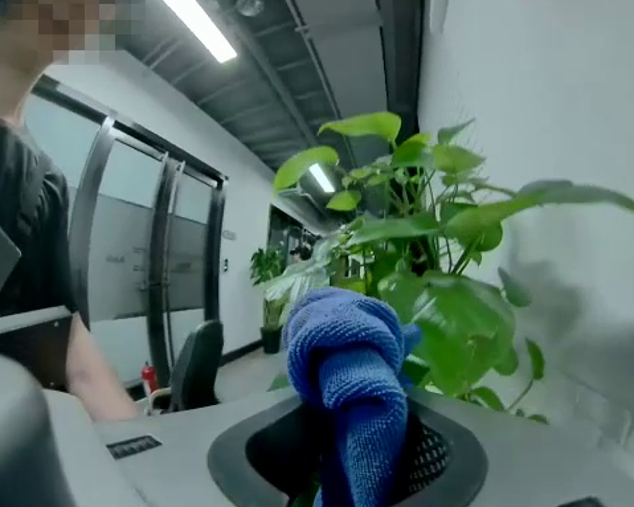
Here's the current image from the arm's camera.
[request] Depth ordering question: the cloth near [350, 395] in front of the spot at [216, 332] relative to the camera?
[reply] Yep
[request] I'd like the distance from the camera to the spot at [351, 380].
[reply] Roughly 5.8 cm
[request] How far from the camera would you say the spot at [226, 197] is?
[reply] Roughly 296.3 cm
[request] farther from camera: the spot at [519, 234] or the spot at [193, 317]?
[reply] The spot at [193, 317]
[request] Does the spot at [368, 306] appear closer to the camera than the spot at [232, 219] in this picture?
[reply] Yep
